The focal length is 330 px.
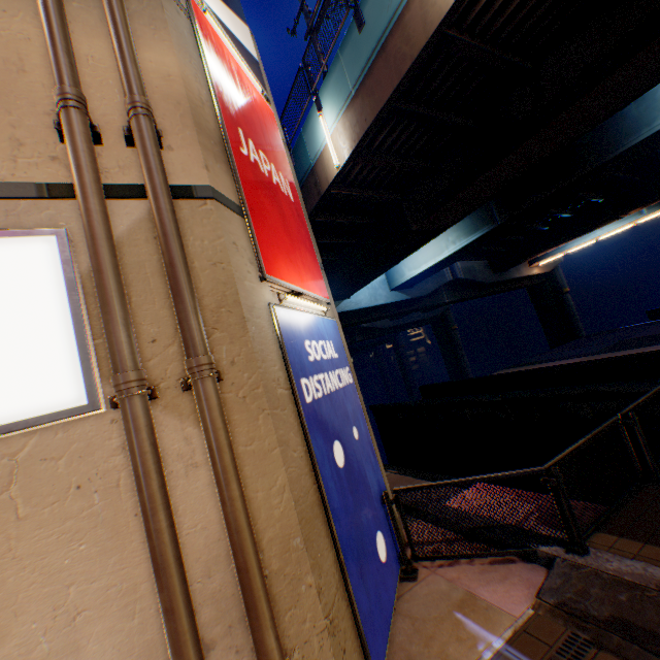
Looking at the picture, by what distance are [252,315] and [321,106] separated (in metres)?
9.40

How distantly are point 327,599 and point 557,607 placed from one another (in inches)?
115

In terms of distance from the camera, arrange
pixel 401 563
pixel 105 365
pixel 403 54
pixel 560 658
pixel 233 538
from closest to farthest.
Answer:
pixel 233 538 < pixel 105 365 < pixel 560 658 < pixel 401 563 < pixel 403 54

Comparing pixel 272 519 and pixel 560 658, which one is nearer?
pixel 272 519

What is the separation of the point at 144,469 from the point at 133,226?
7.30ft

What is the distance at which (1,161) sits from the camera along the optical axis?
2846 millimetres

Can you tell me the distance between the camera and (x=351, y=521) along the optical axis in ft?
13.6

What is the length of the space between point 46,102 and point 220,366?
2976 mm

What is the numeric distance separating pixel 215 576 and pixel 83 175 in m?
3.53

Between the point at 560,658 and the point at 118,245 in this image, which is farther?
the point at 560,658

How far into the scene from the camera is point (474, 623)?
4137mm

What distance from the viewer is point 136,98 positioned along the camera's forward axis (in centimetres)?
310

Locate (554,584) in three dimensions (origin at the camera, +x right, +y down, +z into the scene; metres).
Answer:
(2.86, 3.24, 4.21)

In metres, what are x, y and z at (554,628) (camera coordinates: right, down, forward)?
(2.56, 3.41, 3.77)

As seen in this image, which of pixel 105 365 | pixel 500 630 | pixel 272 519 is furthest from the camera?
pixel 500 630

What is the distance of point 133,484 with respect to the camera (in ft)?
8.82

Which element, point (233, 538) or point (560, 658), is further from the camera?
point (560, 658)

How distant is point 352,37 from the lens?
8.46m

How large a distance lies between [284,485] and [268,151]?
17.8 ft

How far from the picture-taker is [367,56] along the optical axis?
812 centimetres

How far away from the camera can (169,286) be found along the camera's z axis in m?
2.91

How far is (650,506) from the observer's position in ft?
16.5

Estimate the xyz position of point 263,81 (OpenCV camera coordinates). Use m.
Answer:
(-1.44, -5.35, 7.12)
